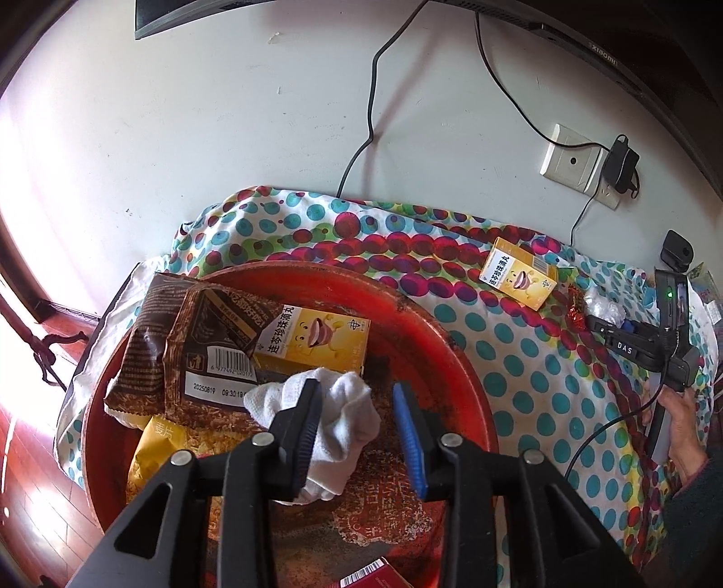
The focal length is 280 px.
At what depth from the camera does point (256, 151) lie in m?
0.331

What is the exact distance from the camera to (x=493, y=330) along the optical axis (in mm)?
269

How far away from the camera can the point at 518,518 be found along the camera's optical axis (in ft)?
0.165

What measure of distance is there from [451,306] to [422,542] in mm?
229

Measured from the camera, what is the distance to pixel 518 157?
287mm

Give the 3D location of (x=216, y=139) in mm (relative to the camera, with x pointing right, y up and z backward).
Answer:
(-207, 254, -314)

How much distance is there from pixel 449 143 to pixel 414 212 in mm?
111

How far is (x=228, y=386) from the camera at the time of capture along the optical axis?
0.143 meters

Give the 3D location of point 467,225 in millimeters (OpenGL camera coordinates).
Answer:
(161, 125, -365)

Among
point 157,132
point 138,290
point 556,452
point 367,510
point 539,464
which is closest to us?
point 539,464

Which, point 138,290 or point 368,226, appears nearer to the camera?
point 368,226

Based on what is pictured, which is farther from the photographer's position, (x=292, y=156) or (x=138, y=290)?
(x=138, y=290)

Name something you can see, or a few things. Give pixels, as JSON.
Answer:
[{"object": "wall", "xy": [91, 136]}]

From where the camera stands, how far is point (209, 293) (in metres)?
0.172

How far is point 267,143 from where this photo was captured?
1.055 ft

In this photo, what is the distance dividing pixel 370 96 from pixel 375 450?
1.199 ft

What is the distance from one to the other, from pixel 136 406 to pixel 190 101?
0.401 m

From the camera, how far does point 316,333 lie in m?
0.217
